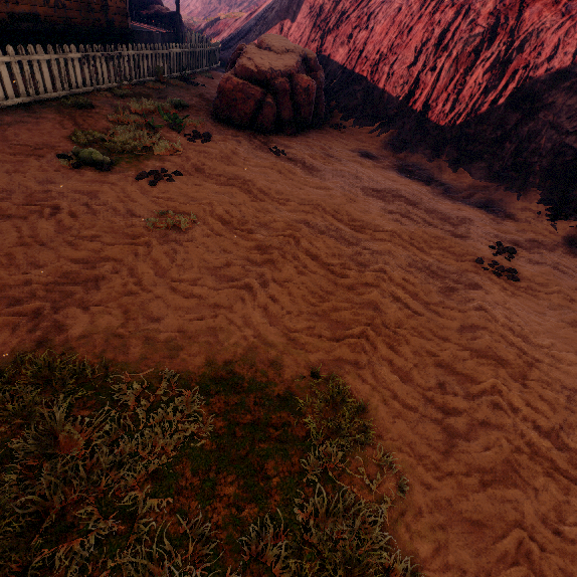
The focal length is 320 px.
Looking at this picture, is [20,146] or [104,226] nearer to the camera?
[104,226]

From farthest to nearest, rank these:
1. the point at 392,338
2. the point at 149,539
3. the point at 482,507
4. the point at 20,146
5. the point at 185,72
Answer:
the point at 185,72
the point at 20,146
the point at 392,338
the point at 482,507
the point at 149,539

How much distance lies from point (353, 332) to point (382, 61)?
12.0 m

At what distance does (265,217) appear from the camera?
16.6ft

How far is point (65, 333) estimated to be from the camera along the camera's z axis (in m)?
2.79

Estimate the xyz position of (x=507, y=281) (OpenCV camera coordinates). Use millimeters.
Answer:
(3462, -108, 5033)

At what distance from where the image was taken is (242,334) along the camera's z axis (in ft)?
10.3

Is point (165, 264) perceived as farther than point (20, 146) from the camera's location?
No

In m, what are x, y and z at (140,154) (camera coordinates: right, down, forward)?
(-2.74, -2.49, 5.98)

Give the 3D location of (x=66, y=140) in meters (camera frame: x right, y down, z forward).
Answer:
(-4.00, -2.69, 5.86)

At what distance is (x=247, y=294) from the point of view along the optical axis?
142 inches

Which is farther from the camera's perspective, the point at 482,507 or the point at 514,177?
the point at 514,177

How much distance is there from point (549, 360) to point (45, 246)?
19.2 ft

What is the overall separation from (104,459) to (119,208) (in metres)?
3.41

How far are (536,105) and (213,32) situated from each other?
82.1 feet

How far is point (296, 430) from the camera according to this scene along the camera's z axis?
2503mm

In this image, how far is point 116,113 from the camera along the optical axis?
717 cm

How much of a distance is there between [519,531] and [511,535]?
0.08 meters

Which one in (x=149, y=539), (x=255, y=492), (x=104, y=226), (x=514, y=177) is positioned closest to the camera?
(x=149, y=539)

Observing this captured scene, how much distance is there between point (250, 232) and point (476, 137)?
27.4 feet

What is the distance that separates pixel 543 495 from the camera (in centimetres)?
248

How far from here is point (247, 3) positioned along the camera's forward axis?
1491 inches

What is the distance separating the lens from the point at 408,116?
1050cm
